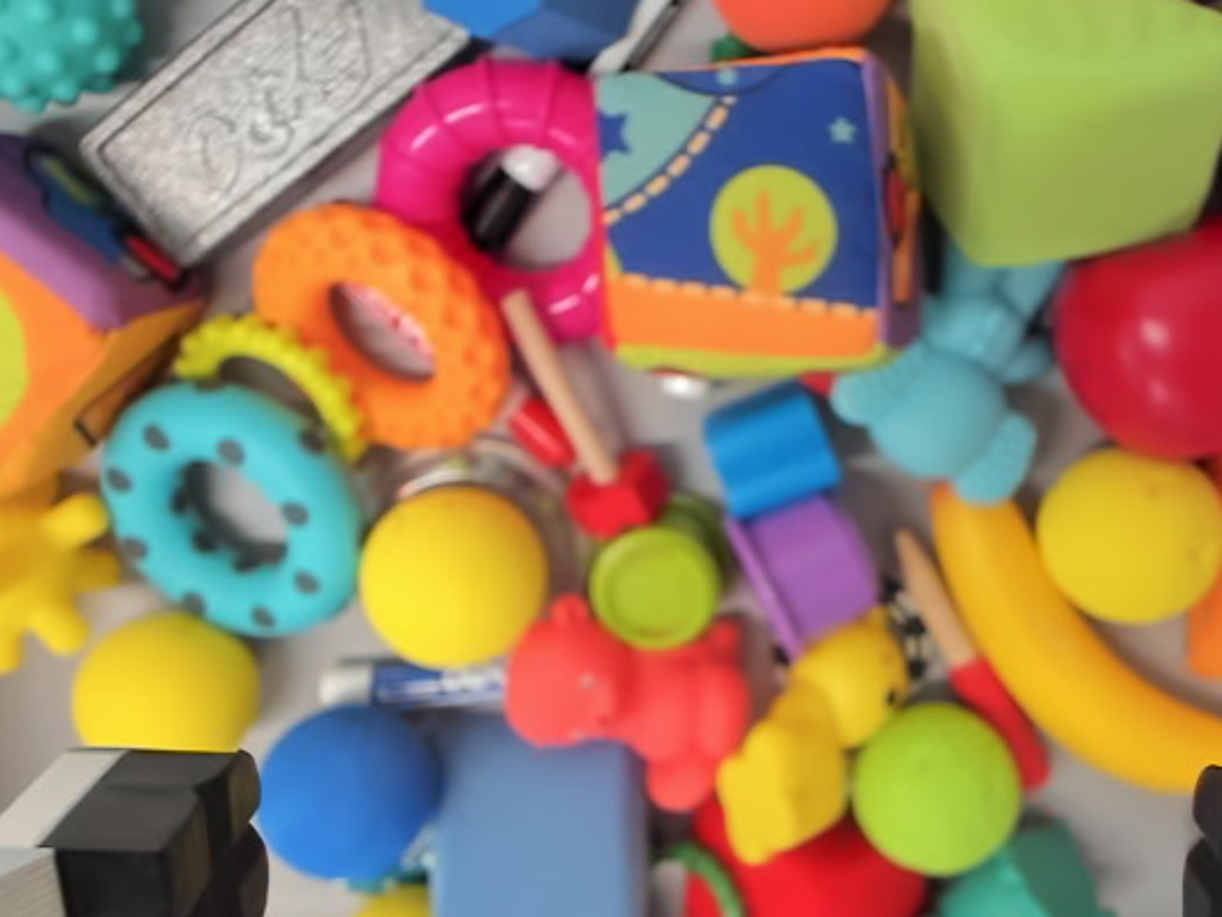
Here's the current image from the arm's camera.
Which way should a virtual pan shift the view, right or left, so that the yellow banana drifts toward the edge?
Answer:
Left.
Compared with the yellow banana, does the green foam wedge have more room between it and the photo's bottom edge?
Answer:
Yes.
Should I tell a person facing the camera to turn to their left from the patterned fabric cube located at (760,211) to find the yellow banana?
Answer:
Yes.
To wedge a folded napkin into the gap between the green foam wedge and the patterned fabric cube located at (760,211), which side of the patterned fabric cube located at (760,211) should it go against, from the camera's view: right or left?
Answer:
Right.
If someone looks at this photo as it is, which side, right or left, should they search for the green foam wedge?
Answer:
Right.
